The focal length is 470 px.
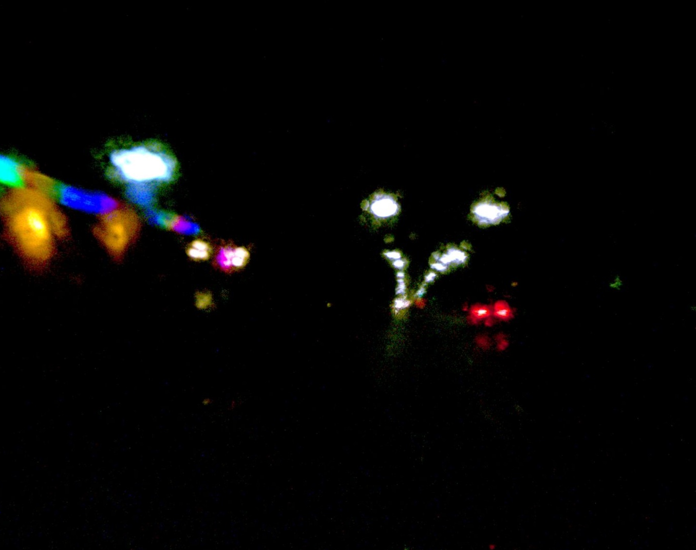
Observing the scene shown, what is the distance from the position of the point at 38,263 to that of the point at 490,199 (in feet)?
87.5

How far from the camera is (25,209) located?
14295 millimetres

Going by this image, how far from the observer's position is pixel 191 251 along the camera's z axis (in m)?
19.1

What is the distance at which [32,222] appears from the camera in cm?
1451

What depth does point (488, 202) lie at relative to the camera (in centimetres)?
3280

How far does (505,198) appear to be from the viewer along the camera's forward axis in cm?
3232

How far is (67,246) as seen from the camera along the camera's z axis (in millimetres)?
15981

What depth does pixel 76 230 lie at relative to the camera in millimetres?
16591

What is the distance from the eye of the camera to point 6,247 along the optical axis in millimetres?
13795

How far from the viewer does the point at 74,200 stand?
638 inches

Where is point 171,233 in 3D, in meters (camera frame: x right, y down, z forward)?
(-7.14, -1.66, 21.15)

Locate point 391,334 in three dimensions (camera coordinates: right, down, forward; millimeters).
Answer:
(2497, 3097, 23934)

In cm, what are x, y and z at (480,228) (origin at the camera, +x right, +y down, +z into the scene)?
(1897, -636, 6312)
